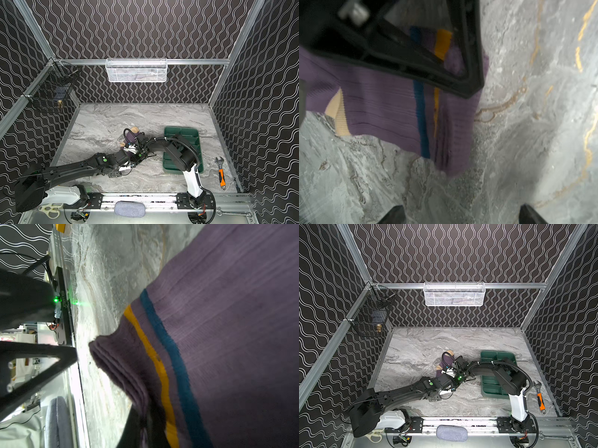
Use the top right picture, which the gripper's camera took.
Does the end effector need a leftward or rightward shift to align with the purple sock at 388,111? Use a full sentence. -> To line up with the purple sock at 388,111, the gripper must shift left.
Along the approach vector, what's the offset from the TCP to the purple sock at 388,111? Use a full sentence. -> The remaining forward travel before the fingers are even with the purple sock at 388,111 is 71 millimeters.
